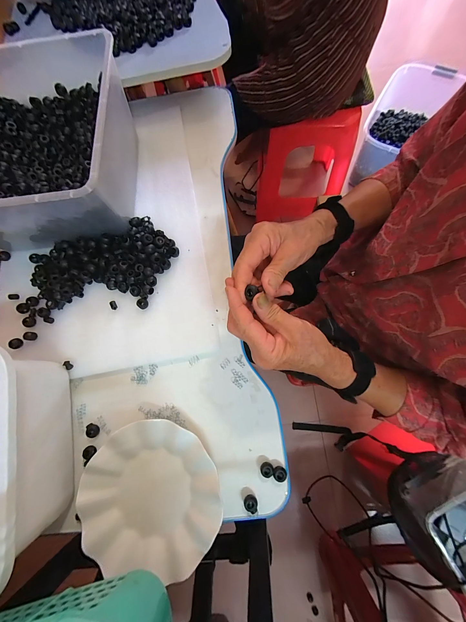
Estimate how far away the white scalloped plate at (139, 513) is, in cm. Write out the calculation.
Edge pixels: (166, 419), (166, 586)
True span ≈ 22.0 cm
Span in pixels = 586 - 419 = 167 px
Focal length ≈ 240 px
Depth = focal length · true span / span in pixels = 240 · 22.0 / 167 = 31.6 cm
